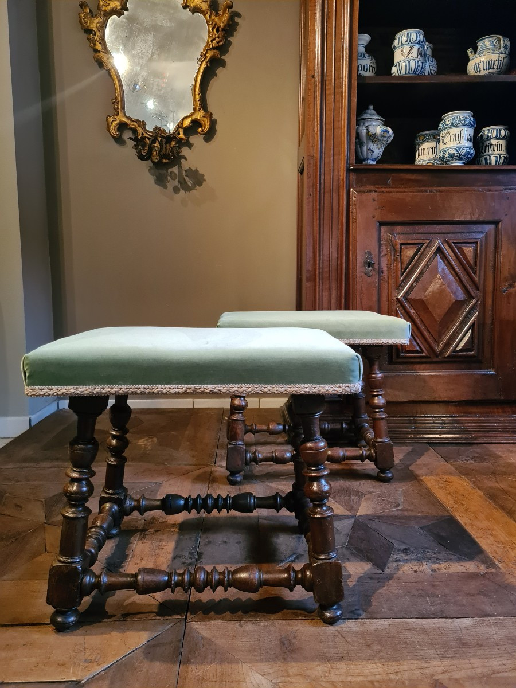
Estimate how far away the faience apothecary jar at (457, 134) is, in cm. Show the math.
Edge pixels: (457, 111), (457, 165)
True size ~ 21.2 cm
Size in pixels = 165 - 111 = 54 px
Focal length ~ 430 px
Distance = focal length * true size / size in pixels = 430 * 21.2 / 54 = 168.8 cm
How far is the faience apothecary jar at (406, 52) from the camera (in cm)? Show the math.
Edge pixels: (408, 29), (408, 75)
True size ~ 18.5 cm
Size in pixels = 75 - 29 = 46 px
Distance = focal length * true size / size in pixels = 430 * 18.5 / 46 = 172.9 cm
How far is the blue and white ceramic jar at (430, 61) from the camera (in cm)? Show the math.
Edge pixels: (431, 43), (430, 76)
True size ~ 13.5 cm
Size in pixels = sqrt((431 - 430)**2 + (76 - 43)**2) = 33 px
Distance = focal length * true size / size in pixels = 430 * 13.5 / 33 = 175.9 cm
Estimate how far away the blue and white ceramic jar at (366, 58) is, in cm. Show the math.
Edge pixels: (366, 34), (366, 76)
True size ~ 17.4 cm
Size in pixels = 76 - 34 = 42 px
Distance = focal length * true size / size in pixels = 430 * 17.4 / 42 = 178.1 cm
